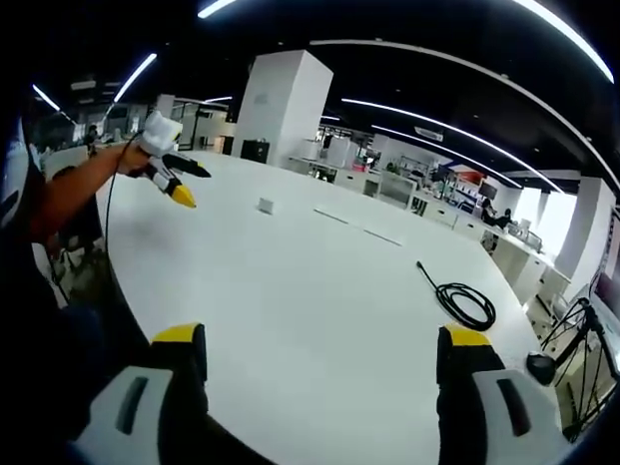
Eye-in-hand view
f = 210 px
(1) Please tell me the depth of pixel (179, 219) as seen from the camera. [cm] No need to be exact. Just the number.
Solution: 41
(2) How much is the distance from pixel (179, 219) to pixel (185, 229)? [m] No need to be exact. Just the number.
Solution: 0.06
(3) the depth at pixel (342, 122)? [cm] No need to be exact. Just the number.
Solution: 544
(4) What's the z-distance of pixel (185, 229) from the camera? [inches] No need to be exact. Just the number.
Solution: 15
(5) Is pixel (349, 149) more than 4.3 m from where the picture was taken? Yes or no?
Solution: no
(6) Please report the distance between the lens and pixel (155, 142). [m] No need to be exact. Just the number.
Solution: 0.28
